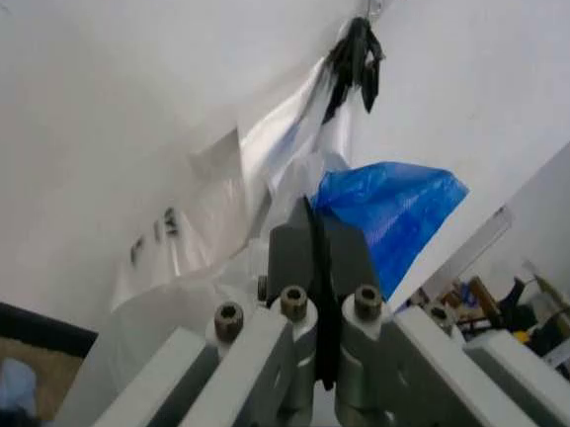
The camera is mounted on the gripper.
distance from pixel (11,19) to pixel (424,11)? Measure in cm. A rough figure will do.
49 centimetres
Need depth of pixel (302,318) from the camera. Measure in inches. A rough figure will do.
3 inches
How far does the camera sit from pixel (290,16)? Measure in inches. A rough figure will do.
16 inches
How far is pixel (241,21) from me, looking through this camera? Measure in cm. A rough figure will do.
39 centimetres
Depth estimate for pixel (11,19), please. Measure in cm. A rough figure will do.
33 centimetres
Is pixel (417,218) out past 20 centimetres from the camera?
No
